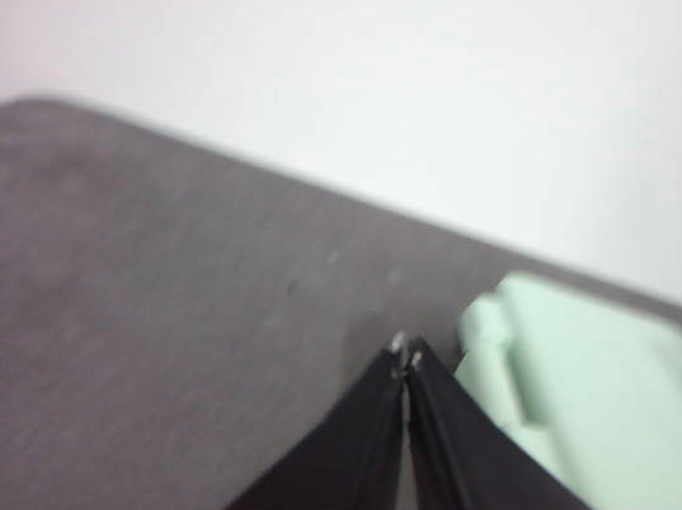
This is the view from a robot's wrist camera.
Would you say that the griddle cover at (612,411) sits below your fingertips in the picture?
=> Yes.
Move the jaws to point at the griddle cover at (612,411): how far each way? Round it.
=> In the plane perpendicular to the gripper's axis, the tool must move to align with the griddle cover at (612,411) by 11 cm to the right and 13 cm down.
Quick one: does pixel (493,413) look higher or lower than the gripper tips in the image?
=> Pixel (493,413) is lower in the image.
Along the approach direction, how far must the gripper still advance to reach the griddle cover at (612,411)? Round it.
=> Measured along the approach axis, the fingertips are short of the griddle cover at (612,411) by 15 cm.
